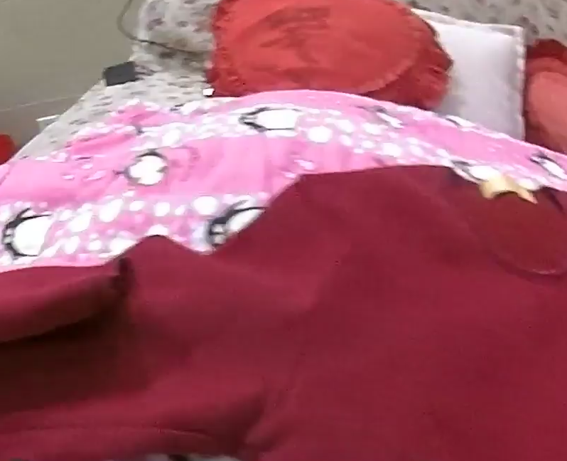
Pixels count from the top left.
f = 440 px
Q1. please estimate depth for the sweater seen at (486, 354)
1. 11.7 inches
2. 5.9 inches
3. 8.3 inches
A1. 3.

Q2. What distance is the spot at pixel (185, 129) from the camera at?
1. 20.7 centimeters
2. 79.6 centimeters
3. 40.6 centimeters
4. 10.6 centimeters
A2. 3.

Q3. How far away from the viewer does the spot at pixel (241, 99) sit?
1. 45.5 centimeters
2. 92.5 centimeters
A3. 1.

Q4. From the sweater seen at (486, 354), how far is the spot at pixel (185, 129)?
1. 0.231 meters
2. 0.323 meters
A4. 2.

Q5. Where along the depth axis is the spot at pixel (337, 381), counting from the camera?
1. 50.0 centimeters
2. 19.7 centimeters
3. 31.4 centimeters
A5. 2.

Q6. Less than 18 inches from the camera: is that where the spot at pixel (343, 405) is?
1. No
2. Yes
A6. 2.

